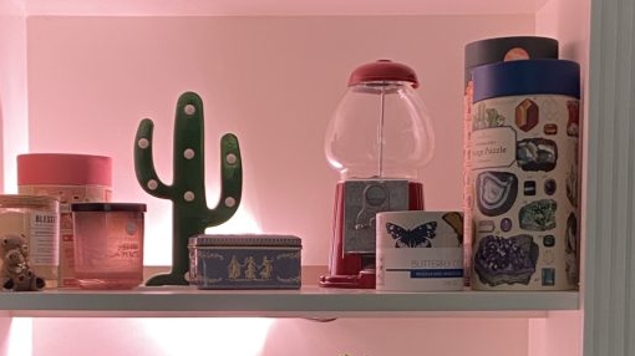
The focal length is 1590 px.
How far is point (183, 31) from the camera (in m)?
1.969
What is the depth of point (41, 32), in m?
1.974
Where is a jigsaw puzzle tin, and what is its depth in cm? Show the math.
Location: (526, 176)
Opposite edges: (523, 288), (528, 61)
Apparent size = √((528 - 523)² + (288 - 61)²) = 227 px
Real size ≈ 23.6 cm
Distance = focal length · real size / apparent size = 1590 · 23.6 / 227 = 165.3 cm
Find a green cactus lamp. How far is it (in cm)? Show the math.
Location: (187, 182)
Opposite edges: (187, 92), (187, 281)
Apparent size = 281 - 92 = 189 px
Real size ≈ 21.5 cm
Distance = focal length · real size / apparent size = 1590 · 21.5 / 189 = 180.9 cm
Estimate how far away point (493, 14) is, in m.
1.951
